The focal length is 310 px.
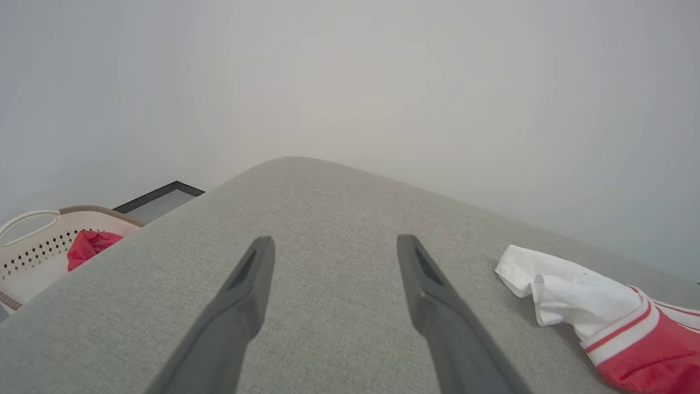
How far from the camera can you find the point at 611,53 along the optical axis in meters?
0.462

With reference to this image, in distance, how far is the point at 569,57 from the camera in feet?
1.596

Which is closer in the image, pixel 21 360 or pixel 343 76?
pixel 21 360

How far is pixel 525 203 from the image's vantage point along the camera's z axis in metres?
0.556

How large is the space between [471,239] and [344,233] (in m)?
0.125

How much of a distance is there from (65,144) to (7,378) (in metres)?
0.689

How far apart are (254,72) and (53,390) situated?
0.622m

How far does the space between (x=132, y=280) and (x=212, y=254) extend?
61mm

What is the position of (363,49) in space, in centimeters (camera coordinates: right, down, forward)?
(2.6, -27.7, 57.5)

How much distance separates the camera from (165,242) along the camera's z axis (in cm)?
26.9

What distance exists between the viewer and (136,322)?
0.205 meters

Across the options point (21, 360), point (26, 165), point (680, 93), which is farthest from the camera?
point (26, 165)

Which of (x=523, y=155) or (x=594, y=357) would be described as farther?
(x=523, y=155)

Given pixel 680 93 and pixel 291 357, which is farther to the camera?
pixel 680 93

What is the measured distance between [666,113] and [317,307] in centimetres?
59.4

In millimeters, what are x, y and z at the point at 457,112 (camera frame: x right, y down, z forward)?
(198, -156, 569)

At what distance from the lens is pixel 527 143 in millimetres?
548

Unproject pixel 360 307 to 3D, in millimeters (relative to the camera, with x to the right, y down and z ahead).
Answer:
(8, 82, 231)

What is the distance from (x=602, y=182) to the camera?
20.23 inches

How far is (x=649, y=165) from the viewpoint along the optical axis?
0.485 metres

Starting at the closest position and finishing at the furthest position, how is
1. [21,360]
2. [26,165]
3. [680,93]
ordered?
1. [21,360]
2. [680,93]
3. [26,165]

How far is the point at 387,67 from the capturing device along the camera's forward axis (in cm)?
58.0

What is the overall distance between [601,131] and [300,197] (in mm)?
501
